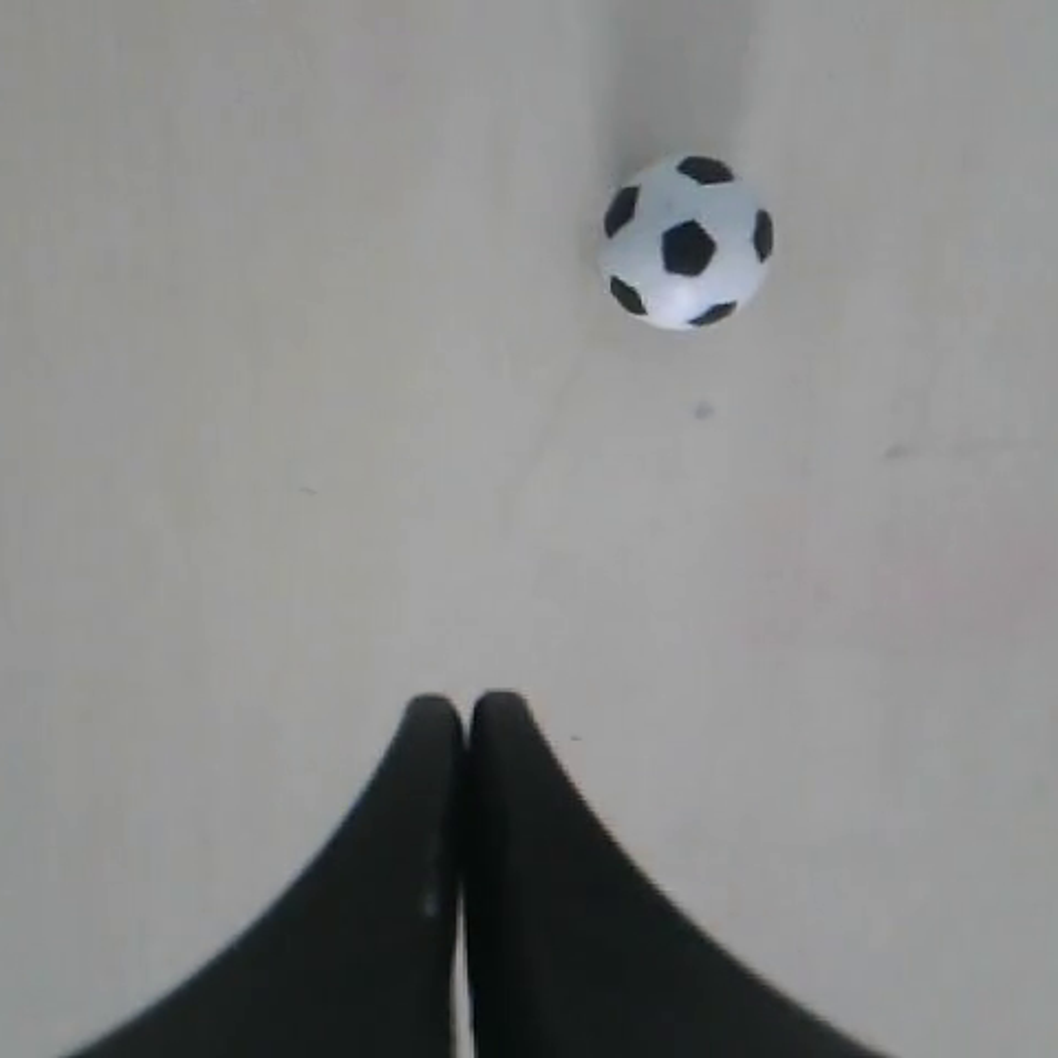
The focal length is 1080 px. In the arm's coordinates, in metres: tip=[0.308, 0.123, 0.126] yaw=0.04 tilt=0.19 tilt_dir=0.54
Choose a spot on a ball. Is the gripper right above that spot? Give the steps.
Ball: pixel (686, 241)
Going straight down, the gripper lands at: (371, 475)
Error right in the picture ≈ 0.056 m
Error up in the picture ≈ 0.054 m
Picture right, in the arm's axes = (cos(yaw), sin(yaw)) = (cos(0.04), sin(0.04)) = (0.999, 0.040)
Picture up, in the arm's axes = (-sin(yaw), cos(yaw)) = (-0.040, 0.999)
Move = error right · picture right + error up · picture up = 0.056 · (0.999, 0.040) + 0.054 · (-0.040, 0.999) = (0.054, 0.056) m
New position = tip + move = (0.308, 0.123) + (0.054, 0.056) = (0.362, 0.179) m
Distance to move = √(0.054² + 0.056²) = 0.078 m
Lined up (within 0.02 m)? 0.078 ≥ 0.02, so no
